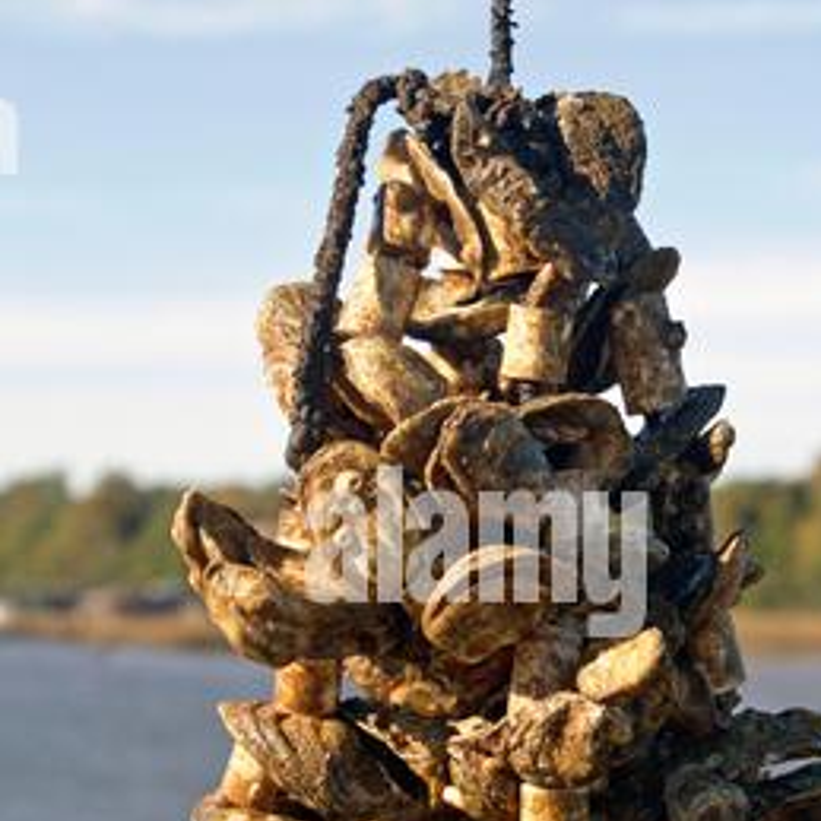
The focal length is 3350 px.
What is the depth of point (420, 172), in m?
1.226
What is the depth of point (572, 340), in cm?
119.9
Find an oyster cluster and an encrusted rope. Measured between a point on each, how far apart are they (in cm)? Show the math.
Oyster cluster: at (505, 692), depth ≈ 118.5 cm
Encrusted rope: at (337, 258), depth ≈ 121.0 cm
Difference across the image ≈ 16.7 cm
Depth difference = 121.0 - 118.5 = 2.5 cm
Straight-line distance = sqrt(difference across the image^2 + depth difference^2) = sqrt(16.7^2 + 2.5^2) = 16.9 cm
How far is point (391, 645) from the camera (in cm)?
117.6
